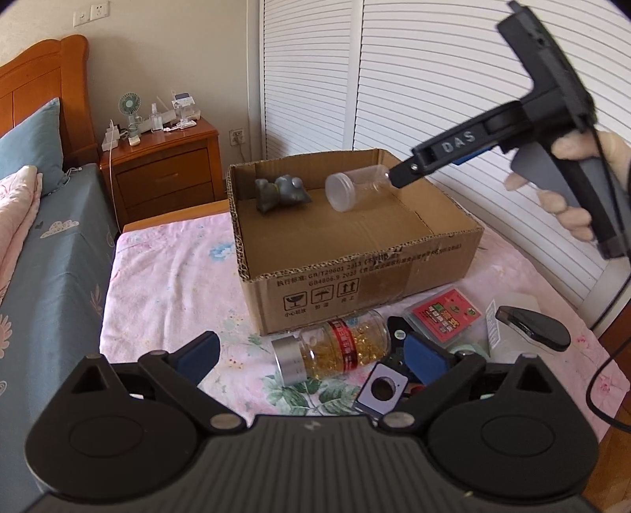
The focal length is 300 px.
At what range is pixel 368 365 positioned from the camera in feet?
0.81

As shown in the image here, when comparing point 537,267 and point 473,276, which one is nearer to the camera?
point 473,276

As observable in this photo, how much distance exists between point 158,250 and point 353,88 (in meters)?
0.69

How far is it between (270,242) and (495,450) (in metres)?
0.33

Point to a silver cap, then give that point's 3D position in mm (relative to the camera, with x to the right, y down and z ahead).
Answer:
[290, 360], at (-17, 71, 210)

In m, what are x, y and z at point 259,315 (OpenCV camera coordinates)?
(-0.045, 0.043, 0.245)

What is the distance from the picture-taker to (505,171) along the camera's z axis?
46.2cm

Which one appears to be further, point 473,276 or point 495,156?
point 495,156

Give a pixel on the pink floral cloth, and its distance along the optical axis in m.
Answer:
(166, 276), 0.324 m

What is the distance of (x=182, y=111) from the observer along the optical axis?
1.05 metres

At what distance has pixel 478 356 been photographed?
0.09 m

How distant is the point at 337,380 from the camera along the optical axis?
23.7cm

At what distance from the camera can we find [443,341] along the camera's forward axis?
242mm

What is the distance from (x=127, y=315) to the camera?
0.28 m

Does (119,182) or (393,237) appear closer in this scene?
(393,237)

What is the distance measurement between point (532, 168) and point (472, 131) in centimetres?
6.7

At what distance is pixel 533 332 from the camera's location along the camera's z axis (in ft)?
0.66

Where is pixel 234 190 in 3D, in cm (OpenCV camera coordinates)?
(-10.2, -9.6, 36.2)

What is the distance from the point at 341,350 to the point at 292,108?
3.790ft
